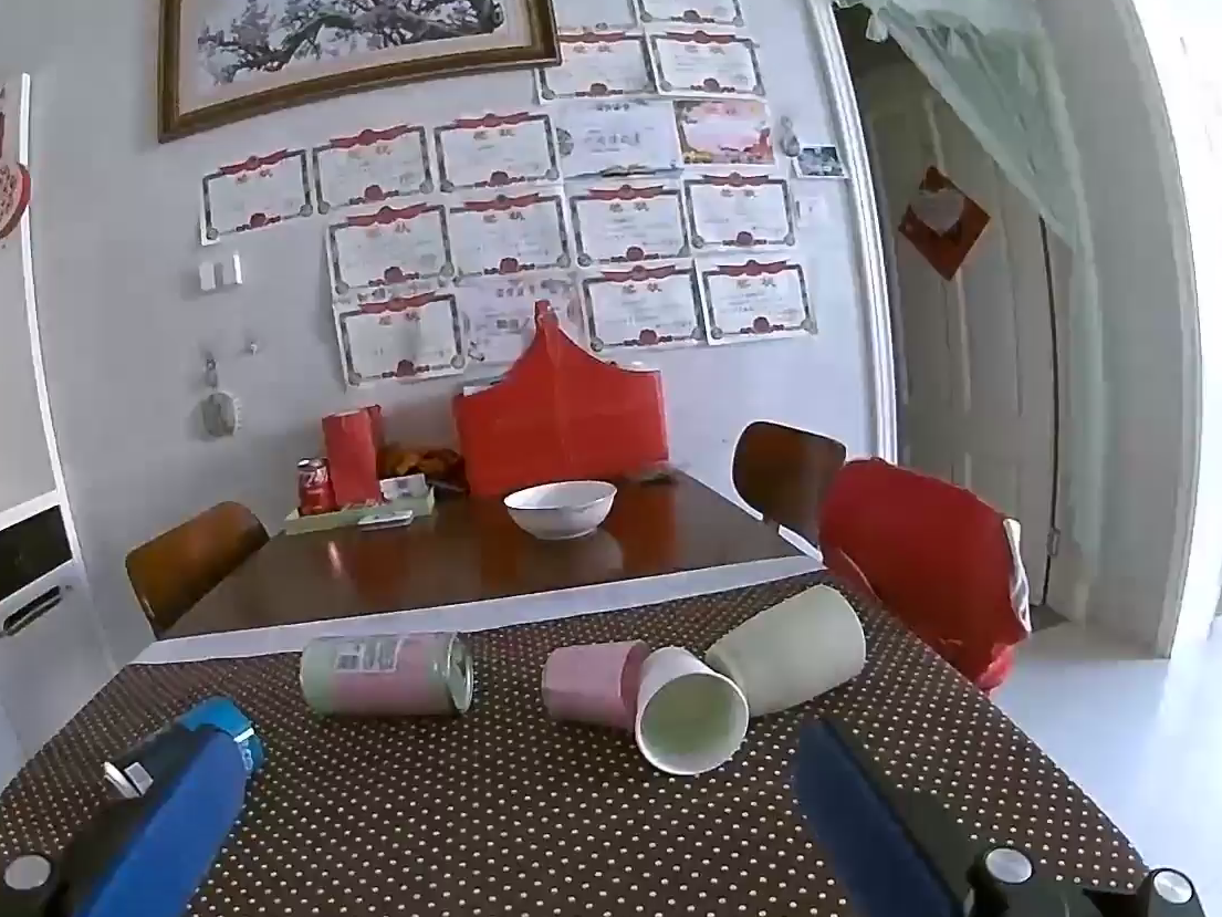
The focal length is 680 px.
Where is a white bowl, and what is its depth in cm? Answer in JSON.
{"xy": [550, 522], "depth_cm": 100.5}
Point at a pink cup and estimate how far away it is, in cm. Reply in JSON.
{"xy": [586, 681], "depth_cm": 49.0}
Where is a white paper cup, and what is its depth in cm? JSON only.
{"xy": [691, 721], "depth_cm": 44.1}
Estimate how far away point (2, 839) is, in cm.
39.0
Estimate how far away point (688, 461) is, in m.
1.59
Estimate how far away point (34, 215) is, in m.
1.36
